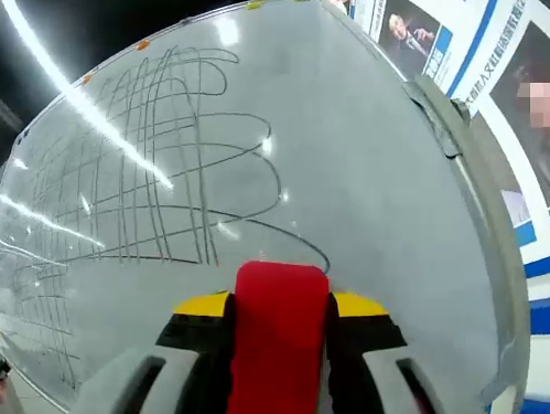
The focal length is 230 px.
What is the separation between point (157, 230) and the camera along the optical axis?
6.26 inches

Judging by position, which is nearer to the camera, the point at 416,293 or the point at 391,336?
the point at 391,336

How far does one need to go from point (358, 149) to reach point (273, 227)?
0.084 metres

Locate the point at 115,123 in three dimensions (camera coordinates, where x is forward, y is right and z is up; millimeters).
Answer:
(217, -194, 97)

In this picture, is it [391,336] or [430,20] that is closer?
[391,336]

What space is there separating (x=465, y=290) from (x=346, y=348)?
0.114m

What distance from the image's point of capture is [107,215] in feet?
0.564

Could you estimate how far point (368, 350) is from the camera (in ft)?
0.212

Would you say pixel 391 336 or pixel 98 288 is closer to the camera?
pixel 391 336

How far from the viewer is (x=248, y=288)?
106mm

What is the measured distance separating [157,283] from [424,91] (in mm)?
278

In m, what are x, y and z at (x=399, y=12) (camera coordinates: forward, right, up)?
(0.314, 0.273, 0.419)

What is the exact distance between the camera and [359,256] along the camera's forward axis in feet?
0.437

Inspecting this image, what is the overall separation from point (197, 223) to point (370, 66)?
21.9cm

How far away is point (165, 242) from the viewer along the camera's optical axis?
0.155 m

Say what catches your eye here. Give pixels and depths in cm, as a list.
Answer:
- red eraser (277, 348): 9.4 cm
- whiteboard (388, 199): 14.2 cm

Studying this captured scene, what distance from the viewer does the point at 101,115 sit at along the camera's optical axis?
23.3cm

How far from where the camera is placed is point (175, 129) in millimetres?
192
